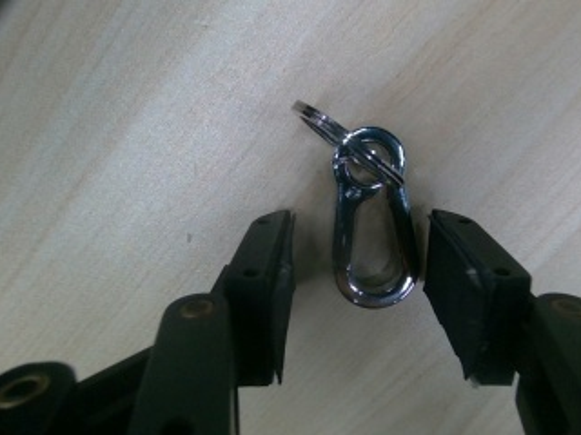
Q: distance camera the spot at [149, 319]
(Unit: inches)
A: 4.6 inches
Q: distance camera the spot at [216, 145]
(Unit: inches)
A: 4.1 inches
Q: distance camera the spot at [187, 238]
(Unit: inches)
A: 4.3 inches
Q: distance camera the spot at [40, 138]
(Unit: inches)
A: 4.1 inches
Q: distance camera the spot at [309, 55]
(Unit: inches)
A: 3.9 inches
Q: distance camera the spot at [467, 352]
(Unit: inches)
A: 2.9 inches
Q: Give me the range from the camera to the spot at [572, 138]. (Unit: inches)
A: 4.0 inches
